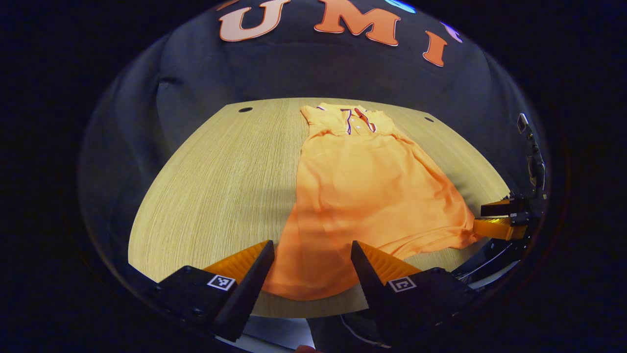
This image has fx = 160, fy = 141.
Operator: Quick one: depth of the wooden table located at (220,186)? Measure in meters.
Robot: 0.233 meters
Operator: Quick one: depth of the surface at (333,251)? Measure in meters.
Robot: 0.165 meters
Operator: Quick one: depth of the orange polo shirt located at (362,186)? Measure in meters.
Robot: 0.240 meters
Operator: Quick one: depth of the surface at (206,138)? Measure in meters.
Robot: 0.346 meters
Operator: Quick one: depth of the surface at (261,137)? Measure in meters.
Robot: 0.347 meters
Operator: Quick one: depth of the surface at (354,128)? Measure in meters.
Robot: 0.382 meters
